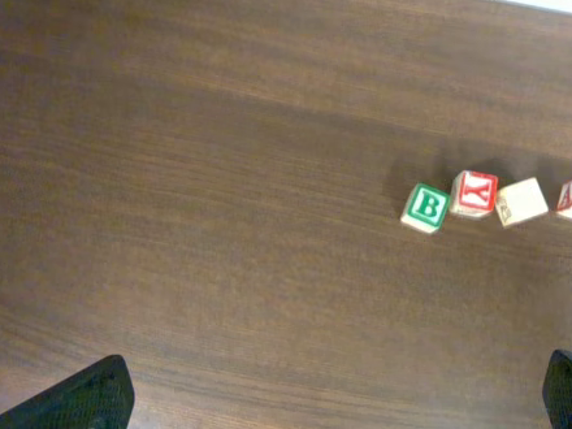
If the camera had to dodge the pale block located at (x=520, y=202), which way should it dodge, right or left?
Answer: Left.
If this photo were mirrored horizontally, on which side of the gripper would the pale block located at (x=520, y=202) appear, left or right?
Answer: Left.
